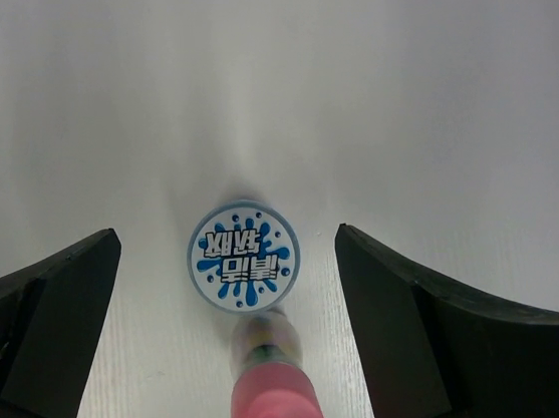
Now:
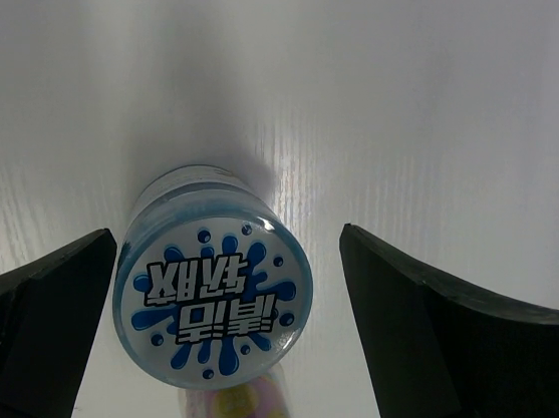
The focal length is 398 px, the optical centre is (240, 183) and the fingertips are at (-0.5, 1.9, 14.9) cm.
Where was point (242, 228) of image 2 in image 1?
[256, 214]
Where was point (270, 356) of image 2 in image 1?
[277, 295]
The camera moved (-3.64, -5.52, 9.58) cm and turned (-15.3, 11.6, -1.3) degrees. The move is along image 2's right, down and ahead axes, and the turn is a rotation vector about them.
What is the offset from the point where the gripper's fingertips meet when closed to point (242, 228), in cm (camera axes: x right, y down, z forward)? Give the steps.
Same point in image 1: (256, 214)
Lens distortion: small
Corrected for the turn = (256, 214) rotated by (15.3, -11.6, 1.3) degrees = (174, 106)
Shift in y = 106 - 228 = -122 px
Pixels from centre = 106 - 183 = -77 px
Depth = (focal length * move down - pixels from centre * move ahead) / shift = (398 * (-5.52) - (-77) * 9.58) / (-122) = (-2196.96 - (-737.66)) / (-122) = -1459.3 / (-122) = 12.0 cm
Right of the camera = (x - centre x) * depth / focal length = (242 - 240) * 12.0 / 398 = 0.1 cm
Down from the camera = (y - centre y) * depth / focal length = (228 - 183) * 12.0 / 398 = 1.4 cm
From the fingertips = (right, down, depth) - fingertips = (0.1, 1.4, 12.0) - (-0.5, 1.9, 14.9) = (0.6, -0.5, -2.9) cm
If I closed now, would that point be between the fingertips? no
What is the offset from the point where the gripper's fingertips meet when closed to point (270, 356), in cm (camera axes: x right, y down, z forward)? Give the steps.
Same point in image 1: (277, 295)
Lens distortion: small
Corrected for the turn = (277, 295) rotated by (15.3, -11.6, 1.3) degrees = (195, 186)
Shift in y = 186 - 356 = -170 px
Pixels from centre = 186 - 183 = 3 px
Depth = (focal length * move down - pixels from centre * move ahead) / shift = (398 * (-5.52) - 3 * 9.58) / (-170) = (-2196.96 - 28.74) / (-170) = -2225.7 / (-170) = 13.1 cm
Right of the camera = (x - centre x) * depth / focal length = (270 - 240) * 13.1 / 398 = 1.0 cm
Down from the camera = (y - centre y) * depth / focal length = (356 - 183) * 13.1 / 398 = 5.7 cm
From the fingertips = (right, down, depth) - fingertips = (1.0, 5.7, 13.1) - (-0.5, 1.9, 14.9) = (1.5, 3.8, -1.8) cm
If I closed now, would that point be between the fingertips? maybe
